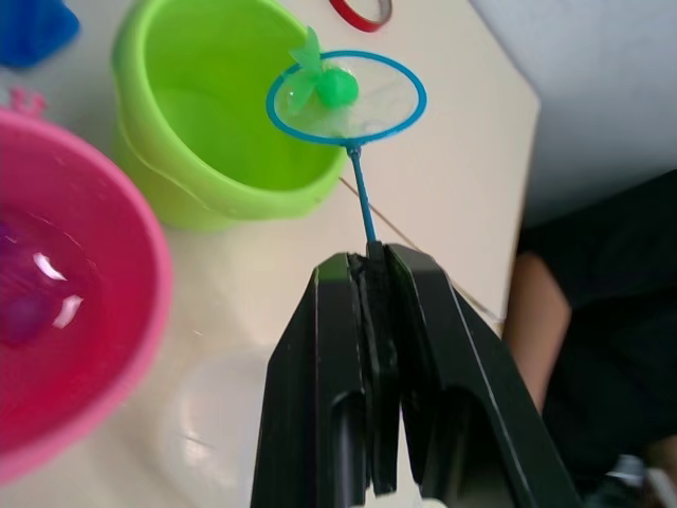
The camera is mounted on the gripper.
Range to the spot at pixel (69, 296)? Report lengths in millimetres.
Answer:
197mm.
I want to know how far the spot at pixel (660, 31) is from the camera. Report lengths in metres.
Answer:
0.550m.
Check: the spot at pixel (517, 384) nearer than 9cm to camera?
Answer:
Yes.
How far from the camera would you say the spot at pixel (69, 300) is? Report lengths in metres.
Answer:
0.197m.
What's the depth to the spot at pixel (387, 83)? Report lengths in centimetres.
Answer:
20.8cm.
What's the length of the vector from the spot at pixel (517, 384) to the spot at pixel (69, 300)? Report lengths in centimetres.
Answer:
20.8cm.
